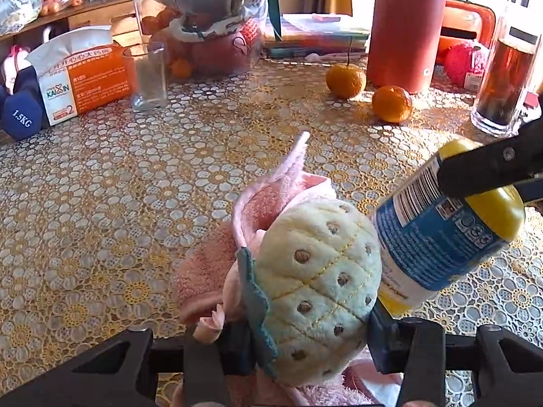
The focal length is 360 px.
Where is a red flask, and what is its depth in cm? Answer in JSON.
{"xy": [408, 8], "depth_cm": 40.9}
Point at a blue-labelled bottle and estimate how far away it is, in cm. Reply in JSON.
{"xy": [434, 235], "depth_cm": 15.5}
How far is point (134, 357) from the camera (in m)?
0.073
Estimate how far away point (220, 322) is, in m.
0.098
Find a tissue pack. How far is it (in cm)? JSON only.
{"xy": [83, 76], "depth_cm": 35.8}
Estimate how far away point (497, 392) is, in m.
0.061
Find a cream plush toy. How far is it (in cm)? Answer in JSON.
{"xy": [319, 283], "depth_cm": 10.5}
